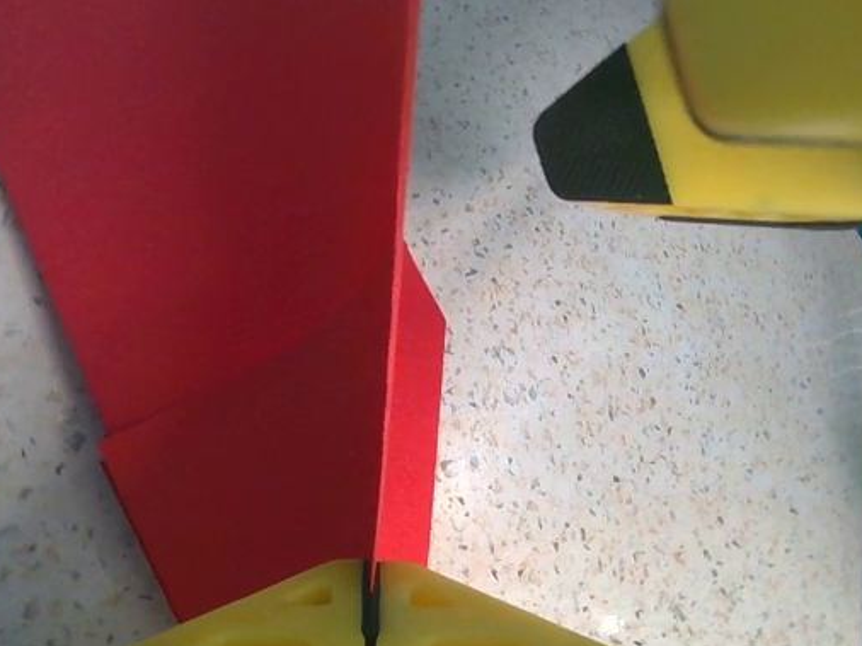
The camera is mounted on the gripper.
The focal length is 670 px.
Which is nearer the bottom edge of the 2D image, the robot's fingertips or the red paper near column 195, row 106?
the robot's fingertips

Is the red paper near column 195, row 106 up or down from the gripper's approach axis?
up

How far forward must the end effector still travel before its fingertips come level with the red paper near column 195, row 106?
around 6.4 cm

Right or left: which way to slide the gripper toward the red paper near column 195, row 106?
left

